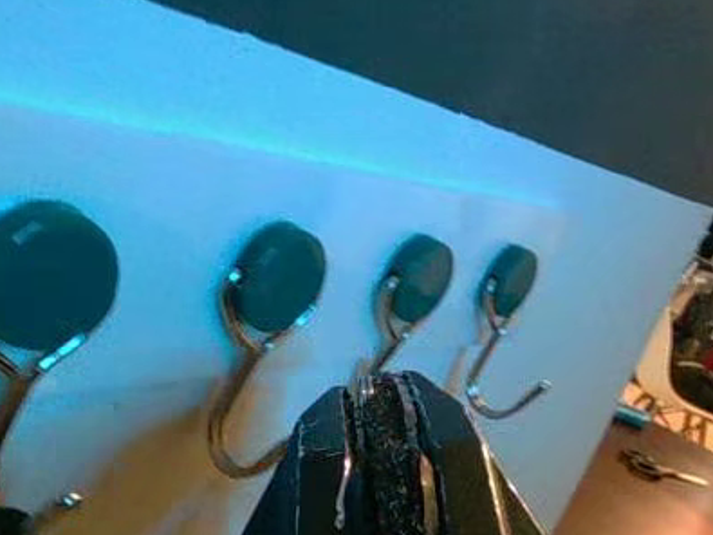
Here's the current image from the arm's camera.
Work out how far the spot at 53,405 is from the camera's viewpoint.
8.8 centimeters
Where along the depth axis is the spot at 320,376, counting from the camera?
13.0 centimeters
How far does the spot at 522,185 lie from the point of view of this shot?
16.2 centimeters
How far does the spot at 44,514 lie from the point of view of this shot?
8.9 centimeters
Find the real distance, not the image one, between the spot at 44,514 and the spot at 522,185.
11.5 centimeters
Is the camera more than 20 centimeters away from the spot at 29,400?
nope
